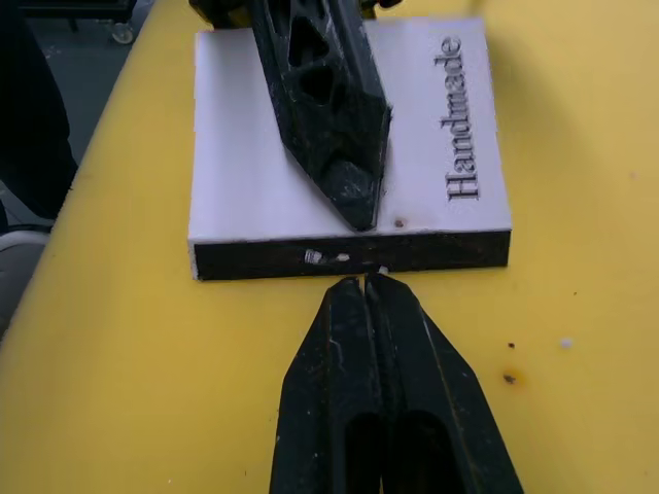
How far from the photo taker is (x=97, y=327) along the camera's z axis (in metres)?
0.097

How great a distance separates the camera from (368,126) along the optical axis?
95 millimetres

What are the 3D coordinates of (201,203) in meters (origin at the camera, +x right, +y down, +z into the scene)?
(-0.034, -0.010, 0.104)

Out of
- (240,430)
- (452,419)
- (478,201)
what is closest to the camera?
(452,419)

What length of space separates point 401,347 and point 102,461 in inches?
2.62

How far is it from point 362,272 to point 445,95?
0.055 m

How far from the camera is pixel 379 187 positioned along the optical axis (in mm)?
102

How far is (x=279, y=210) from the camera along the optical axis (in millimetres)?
103

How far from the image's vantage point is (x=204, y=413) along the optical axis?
0.287 feet

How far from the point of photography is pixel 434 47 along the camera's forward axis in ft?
0.382

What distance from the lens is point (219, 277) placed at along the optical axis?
103mm

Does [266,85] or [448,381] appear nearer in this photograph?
[448,381]

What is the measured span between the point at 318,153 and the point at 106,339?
0.068 m

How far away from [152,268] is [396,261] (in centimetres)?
6.3

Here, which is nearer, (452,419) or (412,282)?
(452,419)

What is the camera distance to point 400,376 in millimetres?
63

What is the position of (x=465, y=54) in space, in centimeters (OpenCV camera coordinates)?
(3.9, -5.5, 11.6)

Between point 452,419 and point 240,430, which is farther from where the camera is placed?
point 240,430

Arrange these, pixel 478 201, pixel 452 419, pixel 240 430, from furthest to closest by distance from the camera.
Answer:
pixel 478 201, pixel 240 430, pixel 452 419

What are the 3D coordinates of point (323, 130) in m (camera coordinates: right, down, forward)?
(-0.002, -0.027, 0.097)

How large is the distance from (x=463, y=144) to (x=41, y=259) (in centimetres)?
11.9

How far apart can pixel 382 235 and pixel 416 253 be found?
0.010m

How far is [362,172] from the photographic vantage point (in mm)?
99
